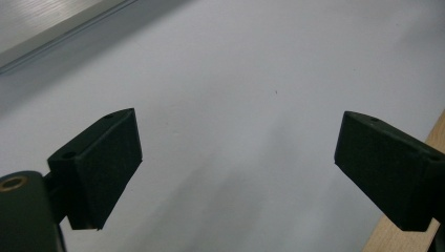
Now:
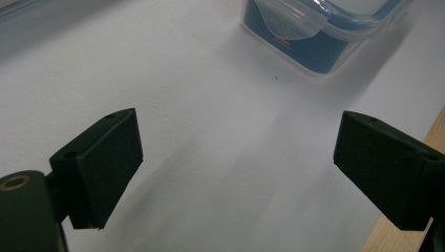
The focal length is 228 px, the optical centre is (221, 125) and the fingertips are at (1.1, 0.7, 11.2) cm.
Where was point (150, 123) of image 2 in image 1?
[162, 138]
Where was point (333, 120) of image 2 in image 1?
[333, 126]
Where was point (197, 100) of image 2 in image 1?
[204, 115]
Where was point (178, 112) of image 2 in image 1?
[187, 128]
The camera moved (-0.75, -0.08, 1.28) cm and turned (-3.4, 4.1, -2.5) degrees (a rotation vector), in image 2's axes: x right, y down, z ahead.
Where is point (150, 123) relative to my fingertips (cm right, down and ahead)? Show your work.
In image 1: (162, 138)
Lens distortion: small
With the camera's turn undone = (162, 138) rotated by (3.4, -4.1, 2.5) degrees = (144, 122)
Parallax in x = 144 - 150 = -6 px, too small to triangulate
Estimated depth ~ 13.2 cm
Right of the camera = (x - centre x) * depth / focal length = (150 - 221) * 13.2 / 228 = -4.1 cm
Down from the camera = (y - centre y) * depth / focal length = (123 - 125) * 13.2 / 228 = -0.1 cm
From the fingertips = (right, down, depth) - fingertips = (-4.1, -0.1, 13.2) - (1.1, 0.7, 11.2) = (-5.2, -0.8, 2.0) cm
Would closing now pinch that exact spot? no
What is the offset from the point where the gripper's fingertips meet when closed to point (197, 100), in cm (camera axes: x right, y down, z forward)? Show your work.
In image 1: (204, 115)
Lens distortion: small
With the camera's turn undone = (204, 115) rotated by (3.4, -4.1, 2.5) degrees = (188, 100)
Parallax in x = 188 - 197 = -9 px, too small to triangulate
Estimated depth ~ 14.2 cm
Right of the camera = (x - centre x) * depth / focal length = (197 - 221) * 14.2 / 228 = -1.5 cm
Down from the camera = (y - centre y) * depth / focal length = (100 - 125) * 14.2 / 228 = -1.6 cm
From the fingertips = (right, down, depth) - fingertips = (-1.5, -1.6, 14.2) - (1.1, 0.7, 11.2) = (-2.6, -2.3, 3.0) cm
Would closing now pinch that exact spot? no
